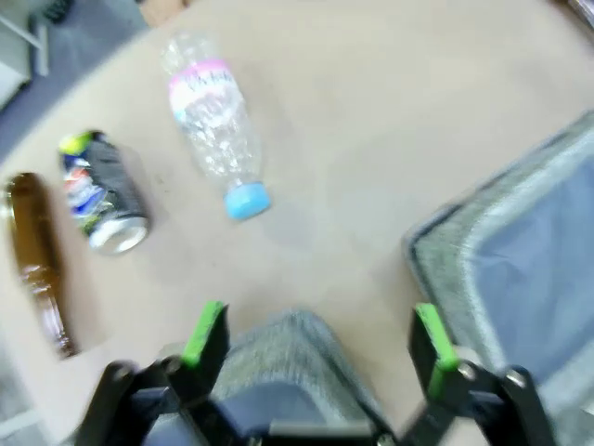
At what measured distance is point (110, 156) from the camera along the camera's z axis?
0.276 metres

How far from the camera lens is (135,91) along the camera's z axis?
30.0 cm

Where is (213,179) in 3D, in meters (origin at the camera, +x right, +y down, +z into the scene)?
(-0.072, -0.041, 0.280)

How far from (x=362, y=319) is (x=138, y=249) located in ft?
0.676

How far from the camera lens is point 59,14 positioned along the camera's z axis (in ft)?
4.009

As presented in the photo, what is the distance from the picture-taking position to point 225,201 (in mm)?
265

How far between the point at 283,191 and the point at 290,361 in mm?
144

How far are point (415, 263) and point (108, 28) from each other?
1563mm

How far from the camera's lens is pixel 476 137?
0.837 ft

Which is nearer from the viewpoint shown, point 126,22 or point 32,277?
point 32,277

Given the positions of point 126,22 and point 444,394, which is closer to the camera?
point 444,394

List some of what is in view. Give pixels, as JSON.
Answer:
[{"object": "clear plastic bottle", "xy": [218, 139]}, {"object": "BOTTLE basket", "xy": [289, 339]}]

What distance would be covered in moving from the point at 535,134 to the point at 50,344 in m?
0.548

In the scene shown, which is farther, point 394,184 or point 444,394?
point 394,184

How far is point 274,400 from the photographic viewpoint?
25.1cm

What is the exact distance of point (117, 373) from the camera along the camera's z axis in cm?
8.6

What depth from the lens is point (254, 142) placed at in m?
0.278

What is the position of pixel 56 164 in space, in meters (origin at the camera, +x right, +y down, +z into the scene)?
(-0.273, -0.071, 0.309)
